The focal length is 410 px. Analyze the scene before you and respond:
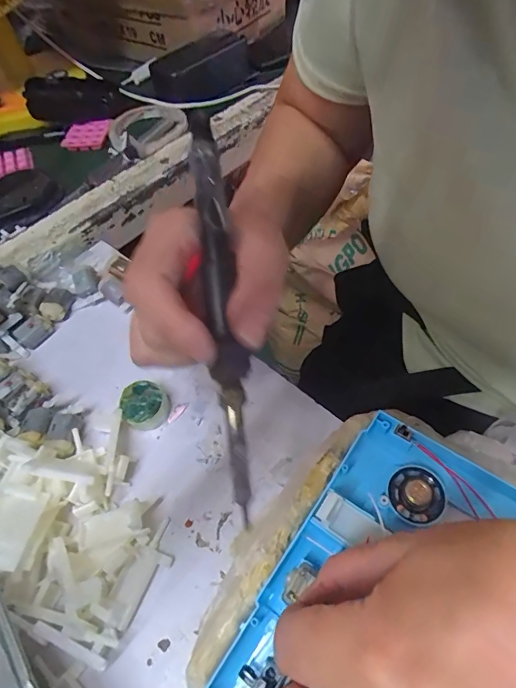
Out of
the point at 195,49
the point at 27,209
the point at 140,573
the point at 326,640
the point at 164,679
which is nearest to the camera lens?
the point at 326,640

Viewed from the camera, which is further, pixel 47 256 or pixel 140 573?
pixel 47 256

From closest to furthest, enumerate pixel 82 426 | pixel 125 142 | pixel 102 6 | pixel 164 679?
pixel 164 679 → pixel 82 426 → pixel 125 142 → pixel 102 6

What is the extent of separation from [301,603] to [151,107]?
56.3 cm

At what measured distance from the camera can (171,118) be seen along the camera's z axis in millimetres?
497

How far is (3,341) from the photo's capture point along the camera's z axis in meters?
0.329

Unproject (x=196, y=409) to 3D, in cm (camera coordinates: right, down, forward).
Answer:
(-4.5, 4.7, 29.7)

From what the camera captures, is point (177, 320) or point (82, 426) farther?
point (82, 426)

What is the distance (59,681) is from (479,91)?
353 millimetres

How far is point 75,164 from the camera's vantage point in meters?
0.490

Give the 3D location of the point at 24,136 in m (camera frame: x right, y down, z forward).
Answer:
(-0.295, -0.262, 0.522)

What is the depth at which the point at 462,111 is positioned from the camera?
0.198 m

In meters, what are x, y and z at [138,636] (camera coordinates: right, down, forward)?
(-0.065, 0.160, 0.223)

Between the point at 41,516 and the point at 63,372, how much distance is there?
0.123m

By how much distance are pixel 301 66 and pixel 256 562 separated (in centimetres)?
33.4

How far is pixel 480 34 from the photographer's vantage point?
179 millimetres

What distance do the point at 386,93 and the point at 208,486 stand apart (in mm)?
262

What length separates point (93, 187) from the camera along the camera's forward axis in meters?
0.435

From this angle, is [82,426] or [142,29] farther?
[142,29]

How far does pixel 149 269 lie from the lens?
0.566ft

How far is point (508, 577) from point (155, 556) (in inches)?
7.54

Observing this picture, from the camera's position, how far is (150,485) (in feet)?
0.884

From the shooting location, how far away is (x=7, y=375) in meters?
0.304
